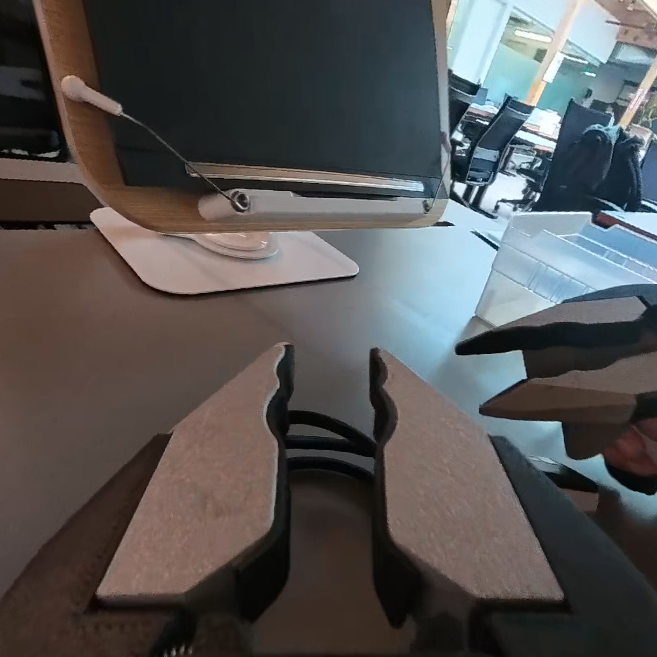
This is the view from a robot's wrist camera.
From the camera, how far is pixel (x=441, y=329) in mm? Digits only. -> 411
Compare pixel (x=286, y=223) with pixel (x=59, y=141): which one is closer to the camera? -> pixel (x=286, y=223)
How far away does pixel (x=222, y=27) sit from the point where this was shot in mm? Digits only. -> 274
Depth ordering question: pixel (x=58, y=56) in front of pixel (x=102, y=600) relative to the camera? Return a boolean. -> false
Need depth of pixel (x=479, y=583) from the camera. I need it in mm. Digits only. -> 60
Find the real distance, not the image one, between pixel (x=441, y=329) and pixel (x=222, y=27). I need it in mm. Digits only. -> 275
